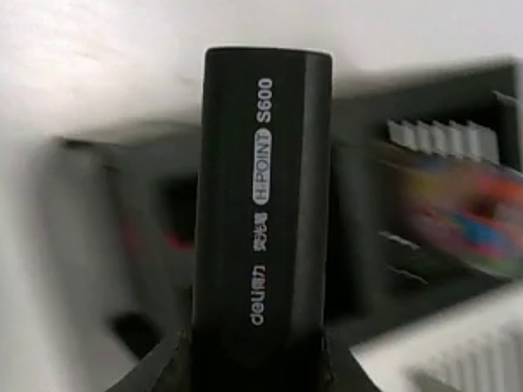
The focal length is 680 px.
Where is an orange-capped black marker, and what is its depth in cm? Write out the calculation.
Pixel: (262, 202)
Opposite edges: (194, 294), (323, 300)
Size in pixels = √((323 - 194)² + (300 - 294)²) = 129 px
True size ≈ 2.5 cm
Distance from the camera = focal length · true size / size in pixels = 680 · 2.5 / 129 = 13.2 cm
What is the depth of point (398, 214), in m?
0.300
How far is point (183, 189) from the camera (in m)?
0.248
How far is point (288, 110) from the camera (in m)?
0.124
